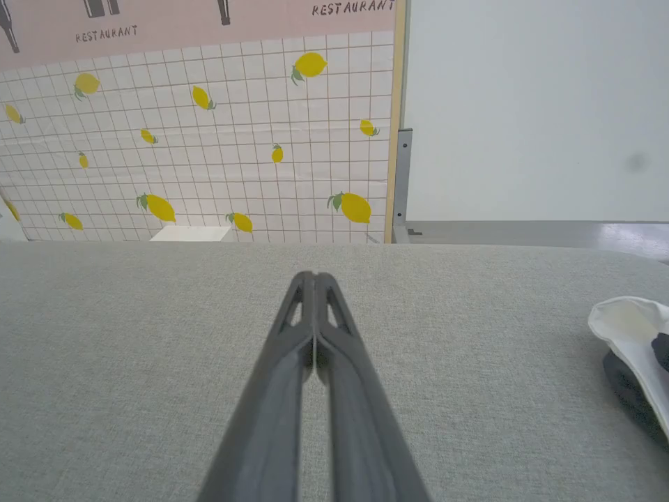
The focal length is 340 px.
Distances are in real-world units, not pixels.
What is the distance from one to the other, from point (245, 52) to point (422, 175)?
59.1 centimetres

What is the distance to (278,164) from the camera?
910 mm

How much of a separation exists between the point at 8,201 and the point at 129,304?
3.855ft

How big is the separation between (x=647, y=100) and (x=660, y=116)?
6.3 centimetres

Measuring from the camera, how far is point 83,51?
0.794 metres

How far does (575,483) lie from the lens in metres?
0.194

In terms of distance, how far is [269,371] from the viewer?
6.9 centimetres

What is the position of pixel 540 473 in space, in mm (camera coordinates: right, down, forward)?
(115, 125, 199)

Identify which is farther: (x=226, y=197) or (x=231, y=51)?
(x=226, y=197)

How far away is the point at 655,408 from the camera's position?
21.4 cm

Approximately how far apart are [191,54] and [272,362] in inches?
36.81

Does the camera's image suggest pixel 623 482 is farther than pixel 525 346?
No

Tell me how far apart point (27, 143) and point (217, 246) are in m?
0.958

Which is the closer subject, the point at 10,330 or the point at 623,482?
the point at 623,482

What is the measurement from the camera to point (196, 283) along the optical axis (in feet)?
1.217

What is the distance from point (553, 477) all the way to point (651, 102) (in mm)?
1103

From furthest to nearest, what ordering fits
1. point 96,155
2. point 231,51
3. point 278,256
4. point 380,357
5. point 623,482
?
point 96,155
point 231,51
point 278,256
point 380,357
point 623,482

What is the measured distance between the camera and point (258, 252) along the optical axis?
0.439 meters

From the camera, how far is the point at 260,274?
386mm

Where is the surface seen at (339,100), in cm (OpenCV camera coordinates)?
(1.0, -35.8, 81.9)

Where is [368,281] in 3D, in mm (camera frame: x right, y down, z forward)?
(36, 32, 370)

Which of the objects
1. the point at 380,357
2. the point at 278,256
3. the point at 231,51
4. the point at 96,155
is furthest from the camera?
the point at 96,155

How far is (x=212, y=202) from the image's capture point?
985 mm
